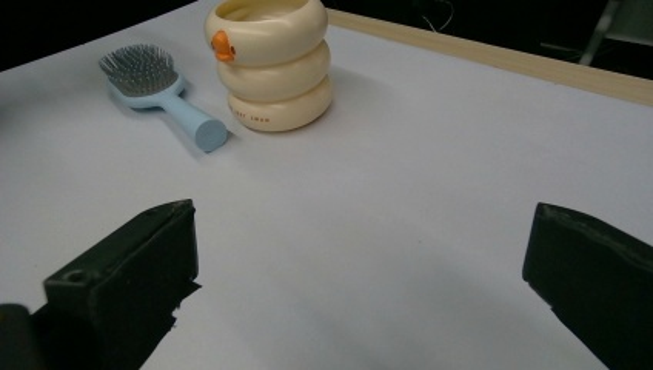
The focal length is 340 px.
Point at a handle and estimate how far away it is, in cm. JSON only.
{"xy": [205, 128], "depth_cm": 29.3}
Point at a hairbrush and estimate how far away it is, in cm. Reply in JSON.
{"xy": [145, 82], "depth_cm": 35.5}
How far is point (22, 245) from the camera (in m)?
0.249
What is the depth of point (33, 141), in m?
0.343
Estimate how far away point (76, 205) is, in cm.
27.2
